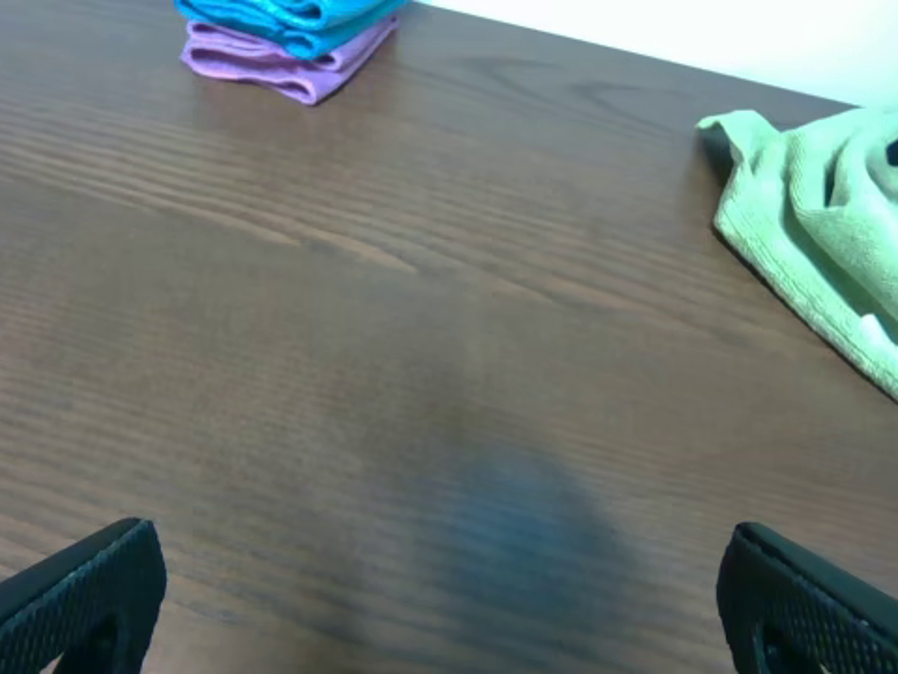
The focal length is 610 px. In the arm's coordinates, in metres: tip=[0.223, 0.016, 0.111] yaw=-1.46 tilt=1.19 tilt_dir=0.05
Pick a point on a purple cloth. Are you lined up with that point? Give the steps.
Purple cloth: pixel (227, 55)
Where the gripper would land if lowered vertically: below the image
Gap right in the image ≈ -0.128 m
Gap up in the image ≈ 0.373 m
Image right, in the arm's axes = (cos(yaw), sin(yaw)) = (cos(-1.46), sin(-1.46)) = (0.111, -0.994)
Image up, in the arm's axes = (-sin(yaw), cos(yaw)) = (0.994, 0.111)
Move = gap right * image right + gap up * image up = -0.128 * (0.111, -0.994) + 0.373 * (0.994, 0.111) = (0.357, 0.169) m
Target = tip + move = (0.223, 0.016) + (0.357, 0.169) = (0.580, 0.185) m
Distance to move = sqrt(0.357^2 + 0.169^2) = 0.395 m
Lined up (within 0.02 m)? 0.395 >= 0.02, so no
